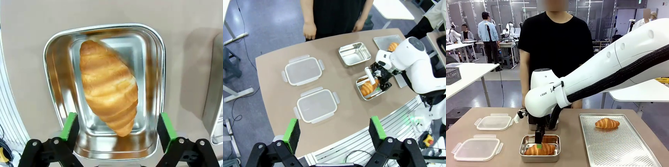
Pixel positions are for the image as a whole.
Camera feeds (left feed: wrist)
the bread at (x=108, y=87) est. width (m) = 0.064
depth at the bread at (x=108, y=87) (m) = 0.156
